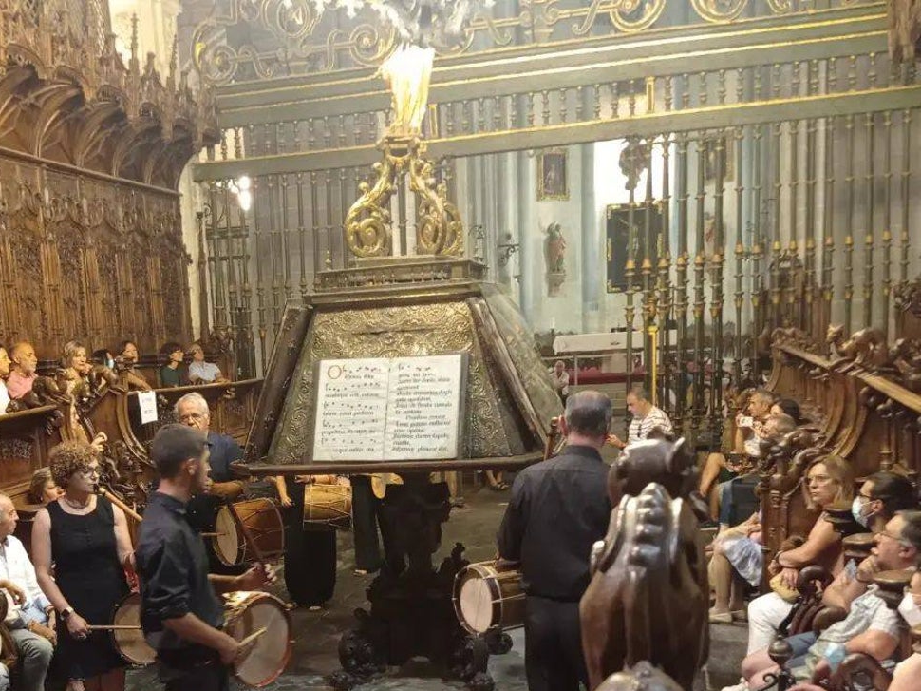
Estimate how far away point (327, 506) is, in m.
5.434
